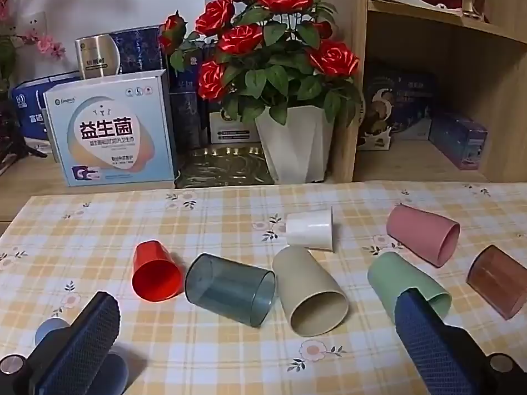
A grasp on the beige cup @ [311, 290] requires a jaw opening of about 2.5 inches.
Looking through the camera, the brownish translucent cup @ [502, 282] is about 13.9 inches away.
The beige cup @ [311, 290] and the red cup @ [156, 273] differ in depth, and the closer of them is the beige cup.
